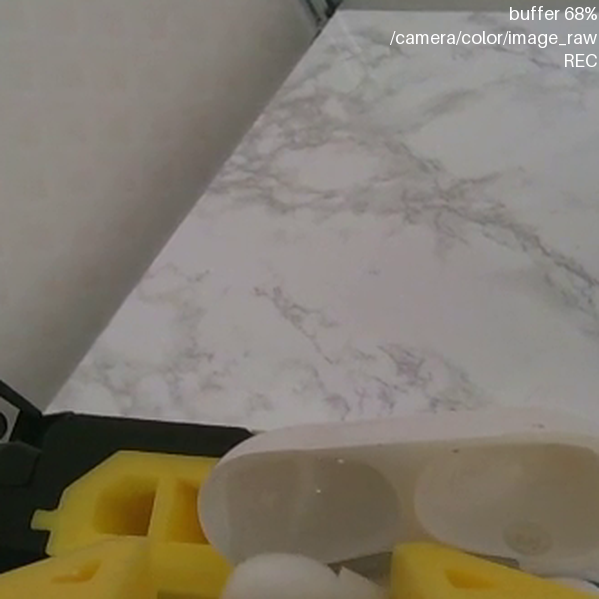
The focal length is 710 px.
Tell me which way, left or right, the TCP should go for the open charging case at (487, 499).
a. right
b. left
a

